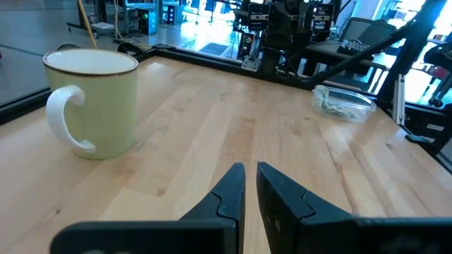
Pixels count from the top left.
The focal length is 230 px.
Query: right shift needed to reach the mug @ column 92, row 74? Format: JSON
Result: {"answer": false}
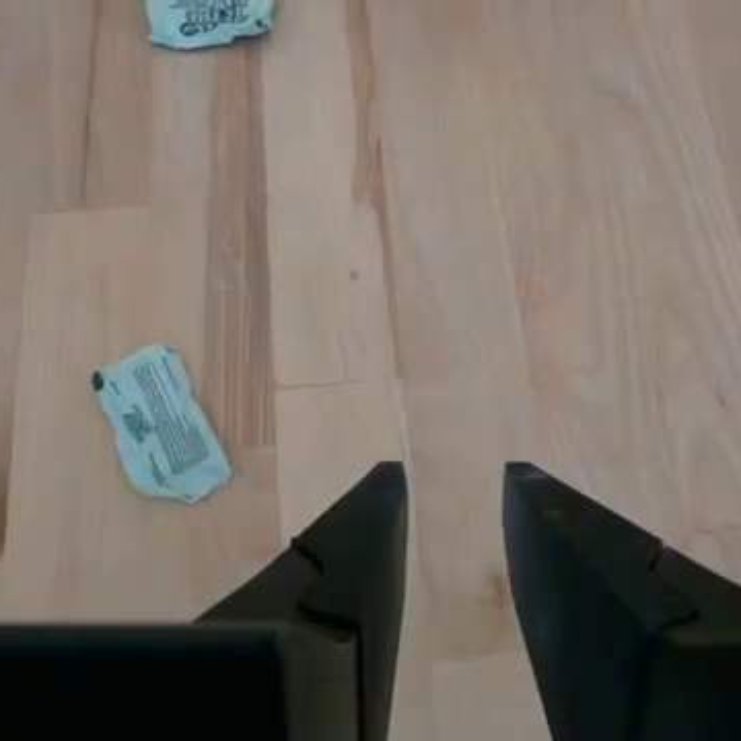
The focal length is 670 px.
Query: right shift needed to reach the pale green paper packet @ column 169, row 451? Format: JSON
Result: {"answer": false}
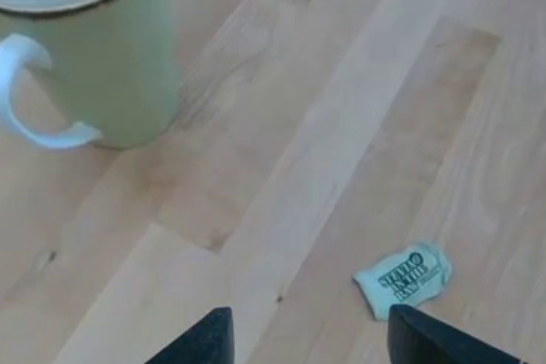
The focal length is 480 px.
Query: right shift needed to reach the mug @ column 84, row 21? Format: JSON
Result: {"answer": false}
